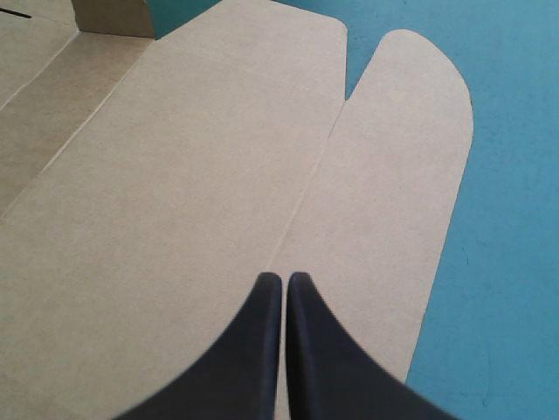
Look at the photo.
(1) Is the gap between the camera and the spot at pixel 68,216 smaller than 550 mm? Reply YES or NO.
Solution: YES.
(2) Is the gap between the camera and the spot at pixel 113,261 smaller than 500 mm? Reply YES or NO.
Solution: YES.
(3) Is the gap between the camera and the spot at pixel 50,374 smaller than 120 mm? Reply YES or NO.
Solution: NO.
